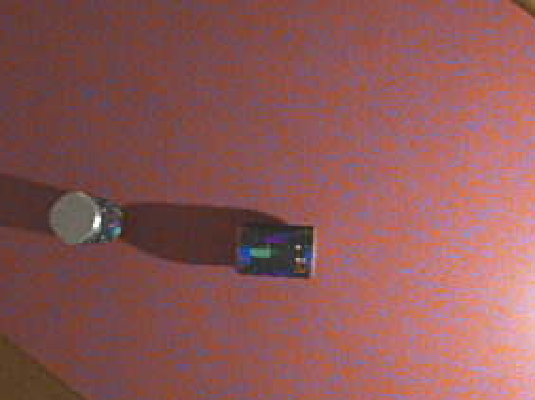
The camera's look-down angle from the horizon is 85°.
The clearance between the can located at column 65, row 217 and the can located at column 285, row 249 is 0.171 m.
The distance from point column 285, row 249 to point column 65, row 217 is 0.287 m.
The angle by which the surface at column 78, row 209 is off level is 1°.
